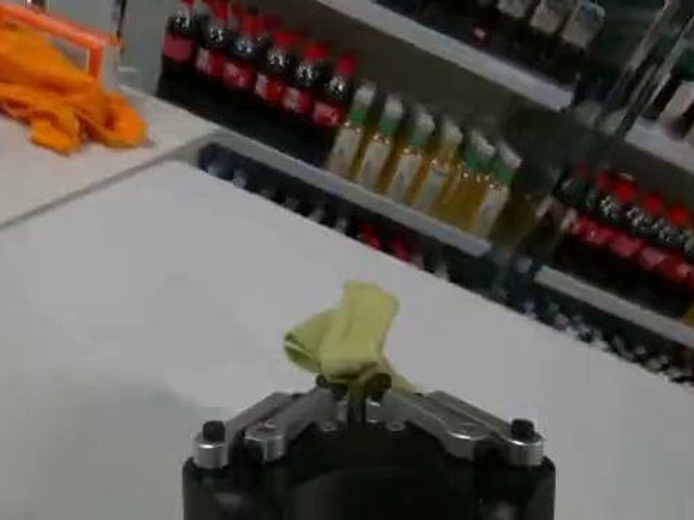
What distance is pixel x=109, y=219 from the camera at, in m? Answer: 0.428
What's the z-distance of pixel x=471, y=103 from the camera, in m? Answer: 1.293
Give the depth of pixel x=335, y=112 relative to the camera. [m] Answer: 1.057
